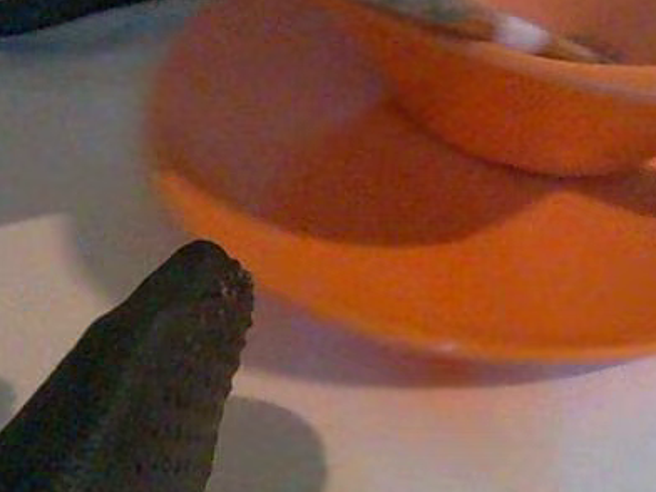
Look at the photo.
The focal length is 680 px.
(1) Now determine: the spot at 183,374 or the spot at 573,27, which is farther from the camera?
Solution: That's the spot at 573,27.
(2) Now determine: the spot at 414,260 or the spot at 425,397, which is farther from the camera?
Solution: That's the spot at 414,260.
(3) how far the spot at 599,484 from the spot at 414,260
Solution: Estimated: 6.7cm.
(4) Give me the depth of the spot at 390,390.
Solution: Roughly 14.7cm from the viewpoint.
